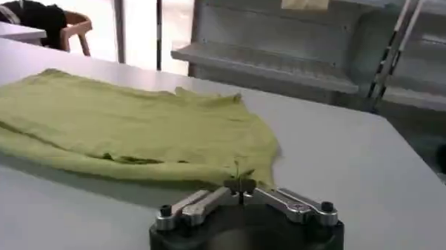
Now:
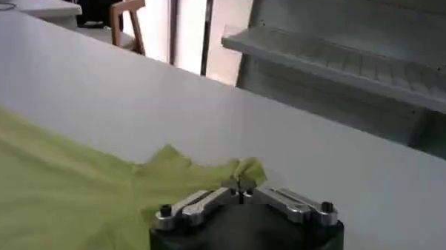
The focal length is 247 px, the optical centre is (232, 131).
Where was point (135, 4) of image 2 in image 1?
[83, 28]
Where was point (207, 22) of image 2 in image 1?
[158, 40]
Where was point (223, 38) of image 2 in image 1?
[172, 51]
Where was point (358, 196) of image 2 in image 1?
[266, 116]
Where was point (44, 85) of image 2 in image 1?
[63, 80]
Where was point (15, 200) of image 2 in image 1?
[90, 124]
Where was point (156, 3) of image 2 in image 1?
[102, 27]
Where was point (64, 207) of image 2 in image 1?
[117, 125]
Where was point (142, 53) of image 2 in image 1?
hidden
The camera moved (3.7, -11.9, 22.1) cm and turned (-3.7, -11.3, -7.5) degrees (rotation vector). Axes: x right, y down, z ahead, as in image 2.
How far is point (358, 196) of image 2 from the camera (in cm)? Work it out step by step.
Match in image 1: (266, 116)
Lens distortion: small
Without the rotation = (266, 116) rotated by (3.7, 11.3, 7.5) degrees = (321, 107)
Disparity in y = 107 − 196 = -89 px
Pixels from centre = 107 − 131 = -24 px
Depth = (focal length × move down − pixels from centre × move ahead) ÷ disparity = (247 × (-11.9) − (-24) × 22.1) ÷ (-89) = (-2939.3 − (-530.4)) ÷ (-89) = -2408.9 ÷ (-89) = 27.1 cm
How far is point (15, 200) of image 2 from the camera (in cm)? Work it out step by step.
Match in image 1: (90, 124)
Lens distortion: small
Without the rotation = (90, 124) rotated by (3.7, 11.3, 7.5) degrees = (151, 95)
Disparity in x = 151 − 15 = 136 px
Pixels from centre = 151 − 232 = -81 px
Depth = (focal length × move right − pixels from centre × move ahead) ÷ disparity = (247 × 3.7 − (-81) × 22.1) ÷ 136 = (913.9 − (-1790.1)) ÷ 136 = 2704 ÷ 136 = 19.9 cm
